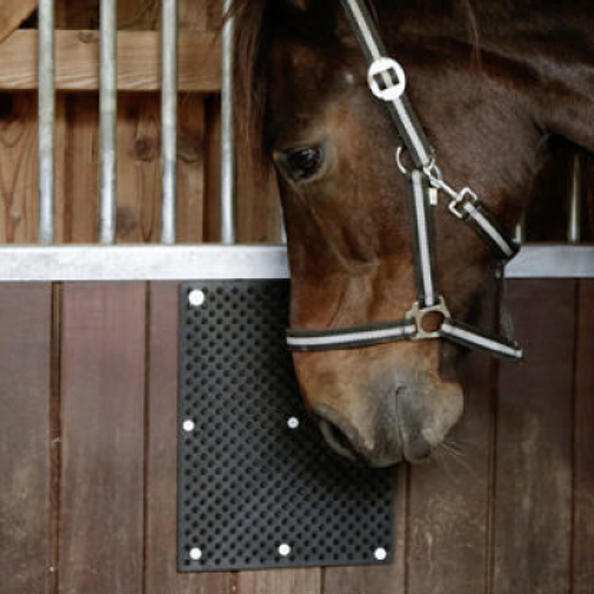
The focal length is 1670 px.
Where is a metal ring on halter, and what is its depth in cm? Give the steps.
Pixel: (385, 71)
Endpoints: (380, 58), (393, 99)
Size in the image = √((393 - 380)² + (99 - 58)²) = 43 px
True size ≈ 5.2 cm
Depth = focal length × true size / size in the image = 1670 × 5.2 / 43 = 202.0 cm
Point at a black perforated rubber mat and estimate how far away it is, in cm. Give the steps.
Pixel: (261, 448)
Endpoints: (198, 284), (307, 566)
Size in the image = √((307 - 198)² + (566 - 284)²) = 302 px
True size ≈ 42.1 cm
Depth = focal length × true size / size in the image = 1670 × 42.1 / 302 = 232.8 cm
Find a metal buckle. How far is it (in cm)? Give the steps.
Pixel: (422, 313)
Endpoints: (412, 339), (444, 300)
Size in the image = √((444 - 412)² + (339 - 300)²) = 50 px
True size ≈ 6.1 cm
Depth = focal length × true size / size in the image = 1670 × 6.1 / 50 = 203.7 cm
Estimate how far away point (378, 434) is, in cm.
206.4
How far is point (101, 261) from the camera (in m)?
2.28
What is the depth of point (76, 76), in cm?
244.8
